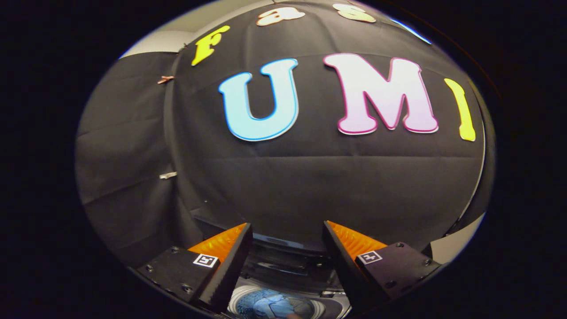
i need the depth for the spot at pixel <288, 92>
Around 404 mm
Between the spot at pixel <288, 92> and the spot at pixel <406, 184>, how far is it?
Around 508 mm
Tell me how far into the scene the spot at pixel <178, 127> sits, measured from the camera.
Around 655 mm
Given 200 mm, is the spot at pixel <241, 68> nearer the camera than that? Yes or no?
No
